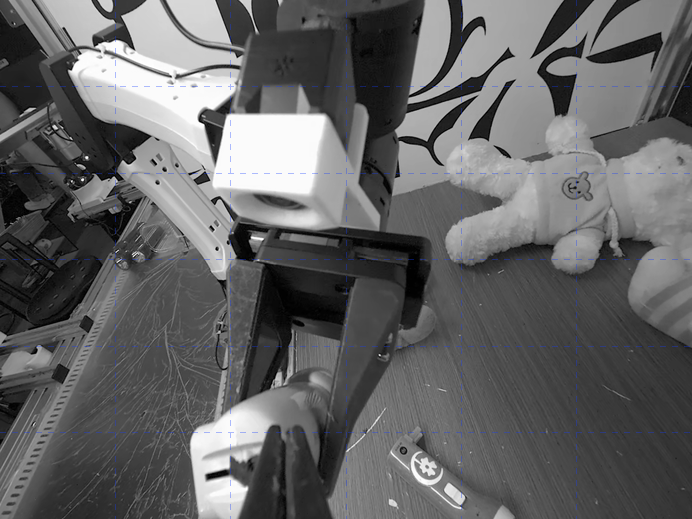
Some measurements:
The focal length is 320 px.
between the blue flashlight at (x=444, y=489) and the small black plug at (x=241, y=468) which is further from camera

the blue flashlight

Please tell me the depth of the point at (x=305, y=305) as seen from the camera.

roughly 173 millimeters

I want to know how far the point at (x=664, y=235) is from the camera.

roughly 472 millimeters

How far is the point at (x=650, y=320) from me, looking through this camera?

roughly 422 millimeters

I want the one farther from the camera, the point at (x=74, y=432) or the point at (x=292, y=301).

the point at (x=74, y=432)

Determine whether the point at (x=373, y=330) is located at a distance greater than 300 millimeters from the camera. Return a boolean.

false

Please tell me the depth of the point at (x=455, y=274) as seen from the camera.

roughly 550 millimeters

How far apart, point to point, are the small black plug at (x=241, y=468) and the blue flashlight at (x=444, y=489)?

roughly 312 millimeters

